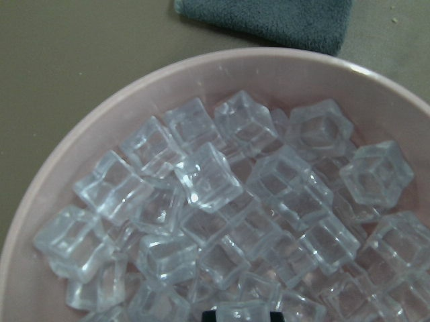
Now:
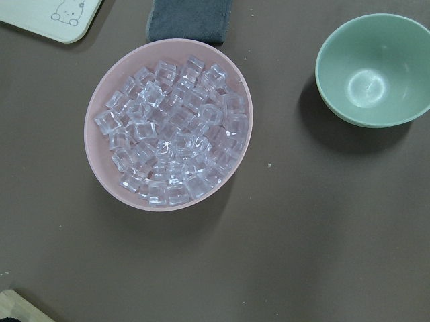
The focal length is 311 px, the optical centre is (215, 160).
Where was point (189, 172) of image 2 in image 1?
out of view
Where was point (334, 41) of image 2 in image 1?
out of view
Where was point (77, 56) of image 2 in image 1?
[2, 3]
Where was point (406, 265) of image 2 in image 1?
out of view
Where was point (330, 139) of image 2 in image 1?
out of view
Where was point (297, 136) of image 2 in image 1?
out of view
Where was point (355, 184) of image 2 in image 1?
out of view
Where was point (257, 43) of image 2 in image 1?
[397, 78]
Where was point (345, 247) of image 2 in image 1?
out of view
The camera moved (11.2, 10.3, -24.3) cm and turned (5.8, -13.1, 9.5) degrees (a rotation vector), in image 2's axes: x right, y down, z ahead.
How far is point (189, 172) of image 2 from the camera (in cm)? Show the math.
Match in image 1: out of view, so can't triangulate
Estimated depth ≈ 36.3 cm
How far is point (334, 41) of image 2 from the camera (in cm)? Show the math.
Match in image 1: out of view, so can't triangulate
Estimated depth ≈ 36.5 cm
